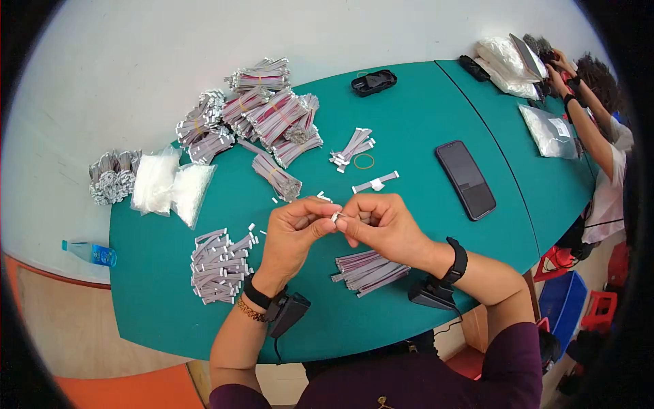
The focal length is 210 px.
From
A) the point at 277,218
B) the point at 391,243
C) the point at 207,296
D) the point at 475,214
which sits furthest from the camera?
the point at 207,296

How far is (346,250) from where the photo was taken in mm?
340

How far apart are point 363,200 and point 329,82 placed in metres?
0.380

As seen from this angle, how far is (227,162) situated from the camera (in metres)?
0.433

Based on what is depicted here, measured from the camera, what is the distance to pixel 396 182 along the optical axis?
1.161 feet

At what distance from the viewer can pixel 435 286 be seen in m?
0.225

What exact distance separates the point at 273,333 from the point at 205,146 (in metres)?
0.397

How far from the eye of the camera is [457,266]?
0.210 metres

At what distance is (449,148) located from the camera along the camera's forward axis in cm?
35.2

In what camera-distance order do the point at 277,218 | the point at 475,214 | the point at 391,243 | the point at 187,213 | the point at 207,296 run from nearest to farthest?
the point at 391,243, the point at 277,218, the point at 475,214, the point at 207,296, the point at 187,213

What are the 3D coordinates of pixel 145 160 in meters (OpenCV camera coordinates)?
(-0.441, -0.099, 0.388)

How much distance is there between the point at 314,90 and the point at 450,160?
350 mm

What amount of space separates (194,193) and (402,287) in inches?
17.58

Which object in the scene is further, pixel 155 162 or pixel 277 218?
pixel 155 162

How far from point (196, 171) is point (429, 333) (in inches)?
26.94

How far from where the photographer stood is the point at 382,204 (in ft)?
0.726

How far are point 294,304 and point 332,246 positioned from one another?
5.09 inches

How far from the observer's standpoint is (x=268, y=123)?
0.341 meters

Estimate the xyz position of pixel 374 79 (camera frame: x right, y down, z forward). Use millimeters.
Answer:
(130, -283, 428)

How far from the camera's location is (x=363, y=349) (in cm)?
28.4

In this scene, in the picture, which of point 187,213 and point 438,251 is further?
point 187,213

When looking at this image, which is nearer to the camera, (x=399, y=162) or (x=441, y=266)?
(x=441, y=266)

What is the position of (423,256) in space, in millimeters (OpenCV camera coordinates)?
(119, 66, 213)
